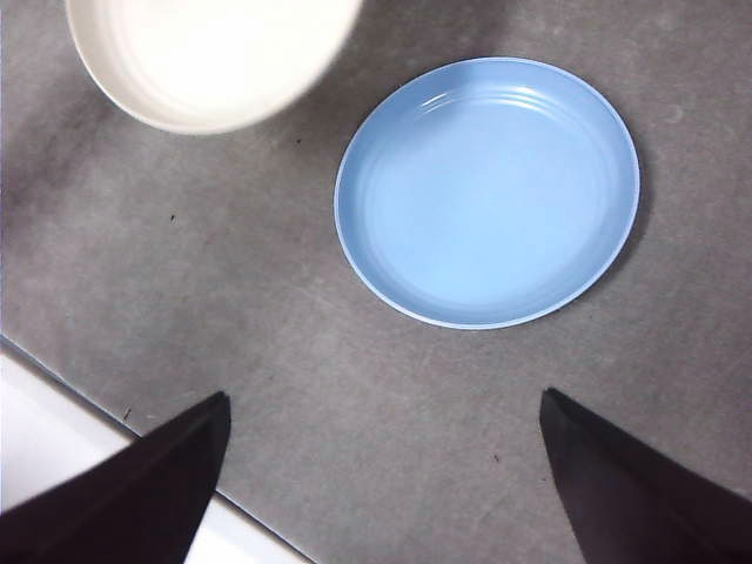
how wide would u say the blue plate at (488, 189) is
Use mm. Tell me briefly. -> Roughly 198 millimetres.
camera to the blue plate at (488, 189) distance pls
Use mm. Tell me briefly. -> About 372 millimetres.
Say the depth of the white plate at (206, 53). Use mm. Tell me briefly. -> 384 millimetres, roughly.
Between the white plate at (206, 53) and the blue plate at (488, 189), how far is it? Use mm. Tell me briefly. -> That's roughly 225 millimetres.
